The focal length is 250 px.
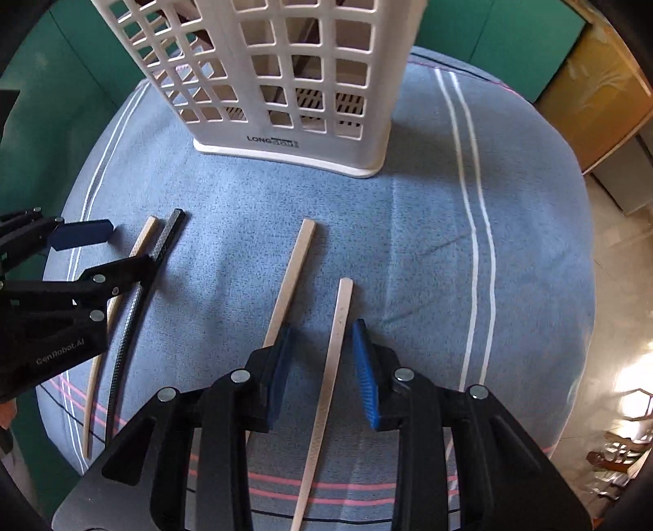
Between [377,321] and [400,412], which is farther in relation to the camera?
[377,321]

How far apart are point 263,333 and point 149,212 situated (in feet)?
0.395

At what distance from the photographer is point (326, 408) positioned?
119 millimetres

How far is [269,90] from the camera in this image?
3.71 inches

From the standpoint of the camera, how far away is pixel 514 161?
14.1cm

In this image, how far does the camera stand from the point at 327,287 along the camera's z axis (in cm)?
13.3

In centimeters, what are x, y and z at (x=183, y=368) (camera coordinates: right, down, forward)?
(-8.3, 6.1, 12.4)

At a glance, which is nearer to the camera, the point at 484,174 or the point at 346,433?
the point at 346,433

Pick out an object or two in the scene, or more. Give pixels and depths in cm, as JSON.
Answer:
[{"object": "tan chopstick", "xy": [292, 268], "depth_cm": 13.4}, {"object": "pale chopstick", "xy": [336, 340], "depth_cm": 12.6}]

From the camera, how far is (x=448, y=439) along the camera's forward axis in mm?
109

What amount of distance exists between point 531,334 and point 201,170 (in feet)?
0.832

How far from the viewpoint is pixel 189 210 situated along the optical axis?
5.75 inches

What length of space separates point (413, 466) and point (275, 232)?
12.8 cm

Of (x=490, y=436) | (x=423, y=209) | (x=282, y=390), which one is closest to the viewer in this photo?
(x=490, y=436)

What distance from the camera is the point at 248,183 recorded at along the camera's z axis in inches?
5.82

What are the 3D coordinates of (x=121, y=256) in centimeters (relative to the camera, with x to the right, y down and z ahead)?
(-14.7, -0.6, 14.0)

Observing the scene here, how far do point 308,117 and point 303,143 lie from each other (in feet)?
0.071

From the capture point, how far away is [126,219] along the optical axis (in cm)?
14.6
